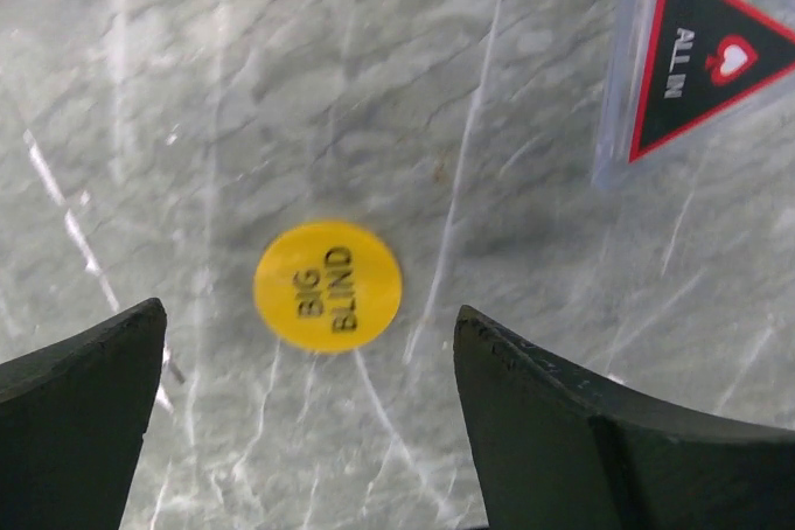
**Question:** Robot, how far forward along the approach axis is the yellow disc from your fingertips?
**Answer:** 0.7 inches

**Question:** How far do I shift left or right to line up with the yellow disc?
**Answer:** right 0.2 inches

